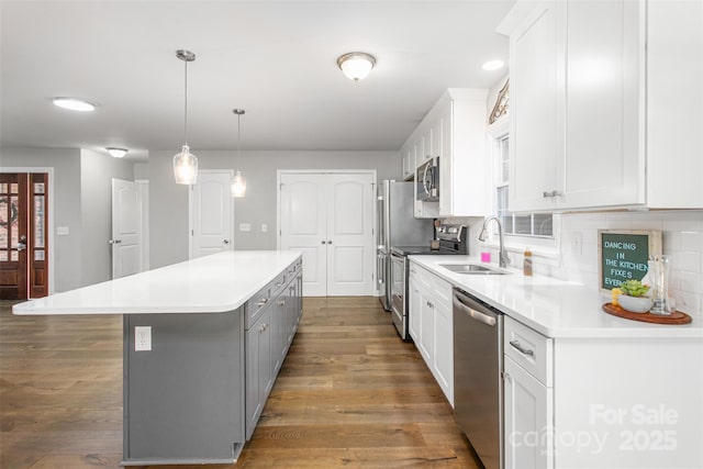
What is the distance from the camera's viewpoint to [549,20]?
170cm

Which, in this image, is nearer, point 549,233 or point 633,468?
point 633,468

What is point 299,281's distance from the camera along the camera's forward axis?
388 cm

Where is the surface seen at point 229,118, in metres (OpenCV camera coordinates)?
(-1.41, -1.34, 4.13)

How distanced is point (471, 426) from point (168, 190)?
5852 mm

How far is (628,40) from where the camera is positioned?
1.24 m

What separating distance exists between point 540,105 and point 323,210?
14.6ft

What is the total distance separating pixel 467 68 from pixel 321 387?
2.67m

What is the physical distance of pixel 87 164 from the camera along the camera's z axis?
586 cm

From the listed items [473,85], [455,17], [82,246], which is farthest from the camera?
[82,246]

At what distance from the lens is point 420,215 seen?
433 centimetres

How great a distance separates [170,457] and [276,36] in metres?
2.49

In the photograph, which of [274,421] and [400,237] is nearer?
[274,421]

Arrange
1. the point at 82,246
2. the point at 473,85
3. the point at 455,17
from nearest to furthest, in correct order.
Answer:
the point at 455,17, the point at 473,85, the point at 82,246

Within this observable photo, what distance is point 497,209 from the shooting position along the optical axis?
319 cm

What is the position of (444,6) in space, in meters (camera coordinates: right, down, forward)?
(0.52, -1.28, 2.01)

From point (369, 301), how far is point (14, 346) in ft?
13.4

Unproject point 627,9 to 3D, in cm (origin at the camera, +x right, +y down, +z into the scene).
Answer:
(96, -78, 124)

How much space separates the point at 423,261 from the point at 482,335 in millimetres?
1377

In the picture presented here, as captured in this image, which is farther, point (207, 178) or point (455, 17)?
point (207, 178)

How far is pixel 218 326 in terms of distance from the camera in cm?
175

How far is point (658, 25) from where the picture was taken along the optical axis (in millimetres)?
1186

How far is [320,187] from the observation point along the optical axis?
599 centimetres
